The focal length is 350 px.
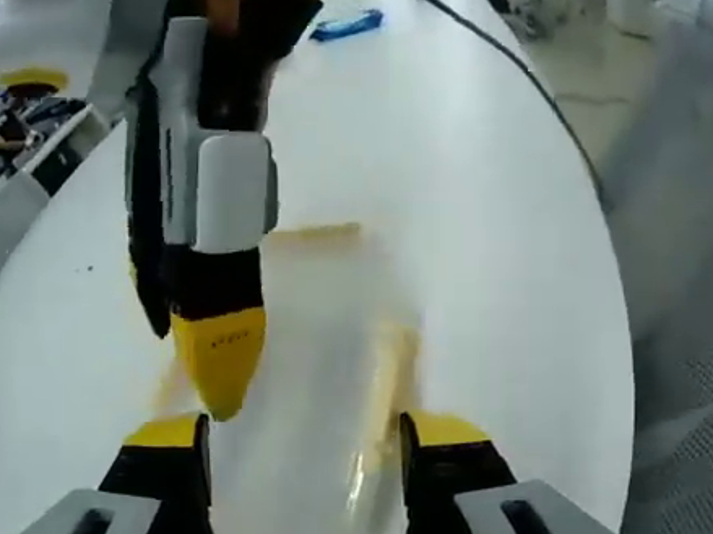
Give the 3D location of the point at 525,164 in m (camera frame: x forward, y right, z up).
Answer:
(0.282, 0.159, 0.091)

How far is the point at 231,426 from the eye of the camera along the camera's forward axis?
208 mm

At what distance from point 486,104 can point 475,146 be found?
8.9 cm

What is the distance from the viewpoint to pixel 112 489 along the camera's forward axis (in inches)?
2.07

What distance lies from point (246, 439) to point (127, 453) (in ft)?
0.480

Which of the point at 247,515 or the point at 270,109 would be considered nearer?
the point at 247,515

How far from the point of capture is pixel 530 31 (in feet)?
7.550

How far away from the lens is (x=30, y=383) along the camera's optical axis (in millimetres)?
278

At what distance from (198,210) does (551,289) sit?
0.718 feet

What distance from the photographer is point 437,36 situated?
532 millimetres

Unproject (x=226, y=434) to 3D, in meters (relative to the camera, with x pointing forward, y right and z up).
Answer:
(0.204, -0.085, -0.117)

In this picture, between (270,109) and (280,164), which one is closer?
(280,164)

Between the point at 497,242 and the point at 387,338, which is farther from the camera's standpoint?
the point at 497,242

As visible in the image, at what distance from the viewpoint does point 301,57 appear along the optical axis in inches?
25.45

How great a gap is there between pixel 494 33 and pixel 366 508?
2.292 ft

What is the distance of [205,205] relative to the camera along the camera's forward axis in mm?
78

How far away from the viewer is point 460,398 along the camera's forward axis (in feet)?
0.612
